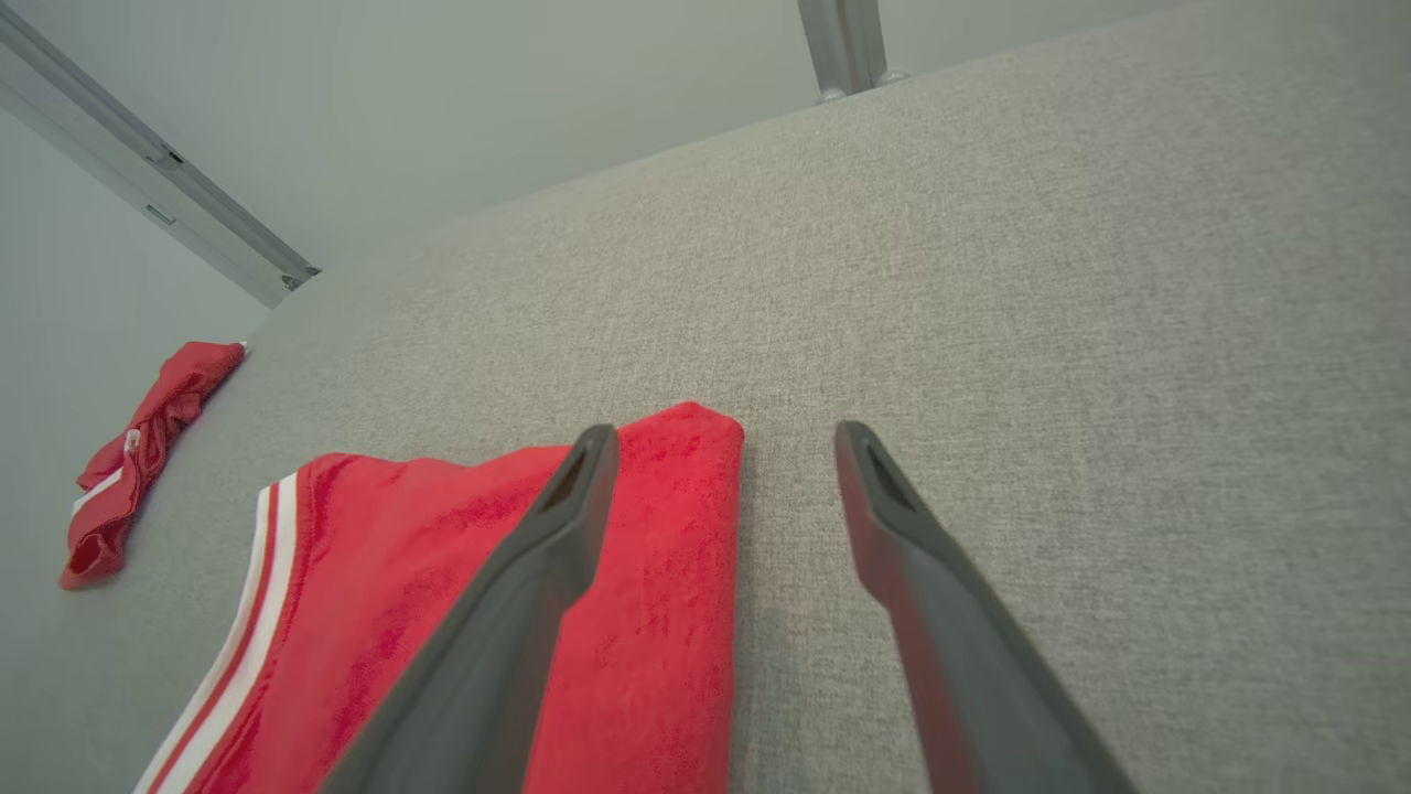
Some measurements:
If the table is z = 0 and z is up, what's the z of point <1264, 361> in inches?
~0.0 in
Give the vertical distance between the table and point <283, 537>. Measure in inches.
~1.3 in
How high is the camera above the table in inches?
~6.6 in
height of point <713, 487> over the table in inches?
~0.9 in
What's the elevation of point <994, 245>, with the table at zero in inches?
~0.0 in
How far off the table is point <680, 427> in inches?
~1.0 in
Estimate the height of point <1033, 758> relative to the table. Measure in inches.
~3.8 in
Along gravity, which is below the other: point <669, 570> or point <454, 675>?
point <669, 570>
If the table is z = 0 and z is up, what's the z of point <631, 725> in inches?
~0.9 in
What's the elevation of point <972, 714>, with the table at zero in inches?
~3.7 in
